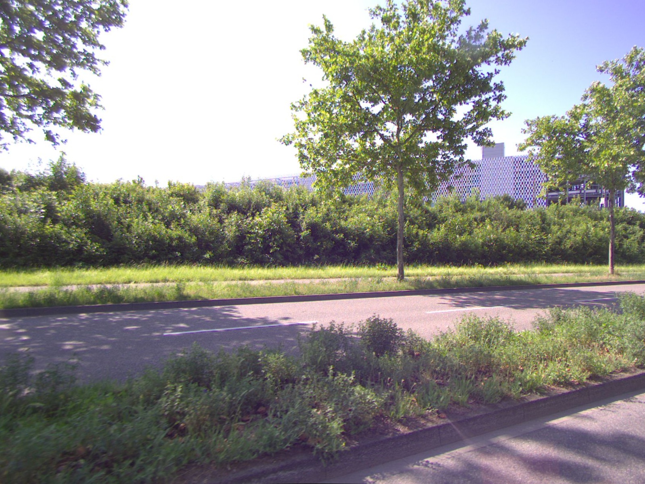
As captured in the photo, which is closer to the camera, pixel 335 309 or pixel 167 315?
pixel 167 315

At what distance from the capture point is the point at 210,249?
75.3 feet

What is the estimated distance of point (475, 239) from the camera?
101ft

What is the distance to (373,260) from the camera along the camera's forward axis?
2768 cm

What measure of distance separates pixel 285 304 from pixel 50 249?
1520 cm

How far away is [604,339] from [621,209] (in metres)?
60.0

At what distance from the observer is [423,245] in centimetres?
3055

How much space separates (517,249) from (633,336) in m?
33.9

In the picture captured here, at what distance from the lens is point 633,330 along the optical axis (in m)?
5.34

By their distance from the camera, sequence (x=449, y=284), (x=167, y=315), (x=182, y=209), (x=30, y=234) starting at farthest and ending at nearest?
1. (x=182, y=209)
2. (x=30, y=234)
3. (x=449, y=284)
4. (x=167, y=315)

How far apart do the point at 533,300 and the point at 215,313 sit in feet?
28.9

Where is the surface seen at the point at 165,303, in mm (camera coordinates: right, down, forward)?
(-3807, 1424, 9604)

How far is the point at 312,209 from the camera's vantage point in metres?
28.2

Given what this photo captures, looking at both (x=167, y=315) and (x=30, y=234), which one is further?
(x=30, y=234)

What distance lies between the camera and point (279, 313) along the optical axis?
335 inches

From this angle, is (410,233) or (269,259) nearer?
(269,259)

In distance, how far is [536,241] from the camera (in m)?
36.8

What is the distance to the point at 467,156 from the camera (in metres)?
15.8

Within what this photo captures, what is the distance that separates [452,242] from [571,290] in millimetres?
16362

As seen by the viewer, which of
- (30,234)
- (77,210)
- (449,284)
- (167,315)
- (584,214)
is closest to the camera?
(167,315)

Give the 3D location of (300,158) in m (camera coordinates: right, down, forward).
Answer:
(-0.93, -3.28, 16.26)

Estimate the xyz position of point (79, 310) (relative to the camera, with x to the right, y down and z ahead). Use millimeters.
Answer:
(-5261, 1427, 8532)

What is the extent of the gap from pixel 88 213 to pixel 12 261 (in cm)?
465
